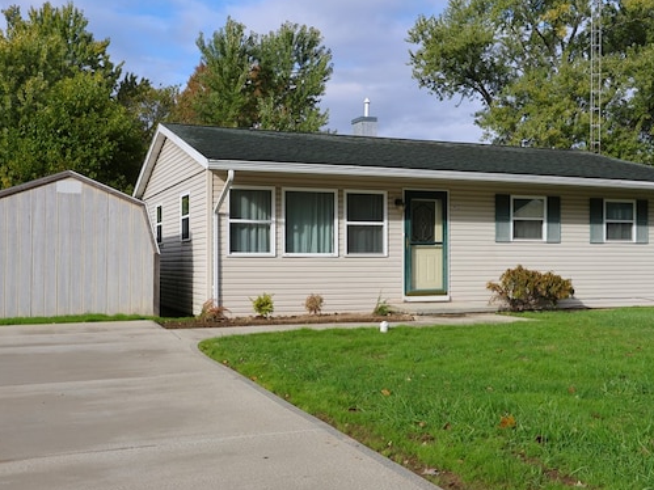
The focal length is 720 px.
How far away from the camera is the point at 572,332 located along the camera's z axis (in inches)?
393

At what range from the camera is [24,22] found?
31.0m

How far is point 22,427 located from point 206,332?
568 cm

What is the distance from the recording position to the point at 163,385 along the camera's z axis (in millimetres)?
6975

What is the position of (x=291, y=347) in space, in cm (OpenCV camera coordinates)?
(-43, 126, 883)

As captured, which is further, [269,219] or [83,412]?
[269,219]

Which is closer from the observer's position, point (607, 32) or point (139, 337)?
point (139, 337)

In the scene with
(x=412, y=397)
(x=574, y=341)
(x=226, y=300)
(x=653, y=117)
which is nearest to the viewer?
(x=412, y=397)

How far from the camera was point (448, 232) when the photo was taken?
47.4 ft

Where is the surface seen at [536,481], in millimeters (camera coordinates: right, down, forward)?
(1140, 1286, 3897)

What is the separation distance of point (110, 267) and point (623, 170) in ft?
37.0

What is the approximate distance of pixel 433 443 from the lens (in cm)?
460

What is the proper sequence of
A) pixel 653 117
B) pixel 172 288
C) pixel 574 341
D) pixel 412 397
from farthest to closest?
pixel 653 117, pixel 172 288, pixel 574 341, pixel 412 397

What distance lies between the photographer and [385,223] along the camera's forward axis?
13961 millimetres

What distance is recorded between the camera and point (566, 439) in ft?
14.9

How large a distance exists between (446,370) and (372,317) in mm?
5651

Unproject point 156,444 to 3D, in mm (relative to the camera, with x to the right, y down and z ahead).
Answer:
(-1155, 1357, 4942)

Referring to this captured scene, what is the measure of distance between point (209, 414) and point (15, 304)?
26.1 feet

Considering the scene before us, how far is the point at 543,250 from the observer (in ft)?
49.7

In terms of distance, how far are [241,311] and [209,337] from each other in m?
2.47

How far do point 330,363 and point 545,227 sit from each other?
9010mm

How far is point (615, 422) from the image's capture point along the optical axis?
493 centimetres
